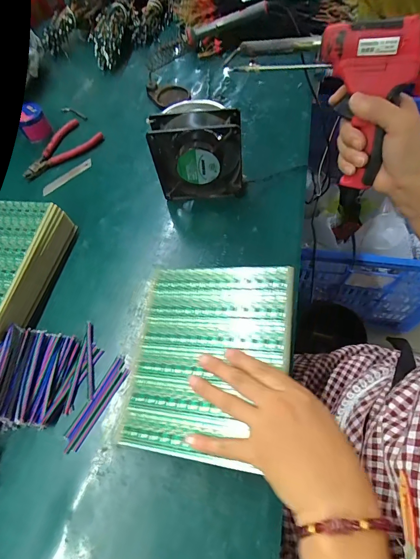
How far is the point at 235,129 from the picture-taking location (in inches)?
15.54

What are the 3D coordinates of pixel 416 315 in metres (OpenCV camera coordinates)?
(0.603, 0.106, 0.939)

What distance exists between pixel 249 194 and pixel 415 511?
1.317 ft

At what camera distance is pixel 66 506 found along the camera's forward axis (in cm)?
31.7

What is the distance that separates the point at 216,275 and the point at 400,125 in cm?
23.1

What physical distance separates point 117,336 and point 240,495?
21.9cm

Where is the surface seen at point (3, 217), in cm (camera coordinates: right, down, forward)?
(-28.6, -8.5, 44.6)

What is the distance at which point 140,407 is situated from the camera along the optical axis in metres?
0.332

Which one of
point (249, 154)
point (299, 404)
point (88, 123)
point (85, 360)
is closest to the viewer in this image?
point (299, 404)

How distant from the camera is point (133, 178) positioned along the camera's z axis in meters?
0.535

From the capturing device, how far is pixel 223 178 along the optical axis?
19.77 inches

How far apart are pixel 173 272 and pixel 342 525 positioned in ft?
0.913

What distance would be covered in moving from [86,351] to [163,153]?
10.73 inches

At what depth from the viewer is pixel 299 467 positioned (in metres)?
0.244

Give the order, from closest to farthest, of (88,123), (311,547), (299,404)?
(311,547)
(299,404)
(88,123)

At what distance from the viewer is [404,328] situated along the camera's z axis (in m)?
1.029

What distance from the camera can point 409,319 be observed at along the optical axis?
975 mm

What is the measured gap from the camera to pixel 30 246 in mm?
421

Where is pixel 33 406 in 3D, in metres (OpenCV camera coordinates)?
(-0.192, 0.138, 0.351)

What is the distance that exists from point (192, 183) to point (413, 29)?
0.290m

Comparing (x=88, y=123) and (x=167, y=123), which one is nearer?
(x=167, y=123)

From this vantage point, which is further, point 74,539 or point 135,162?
point 135,162

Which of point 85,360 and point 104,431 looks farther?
point 85,360
